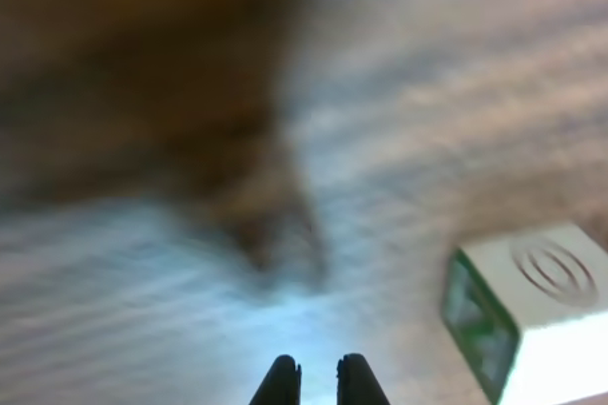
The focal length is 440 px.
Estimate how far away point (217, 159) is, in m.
0.080
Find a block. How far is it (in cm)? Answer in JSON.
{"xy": [553, 317], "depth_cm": 8.5}
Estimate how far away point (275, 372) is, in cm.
8.4
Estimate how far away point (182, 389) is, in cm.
11.9
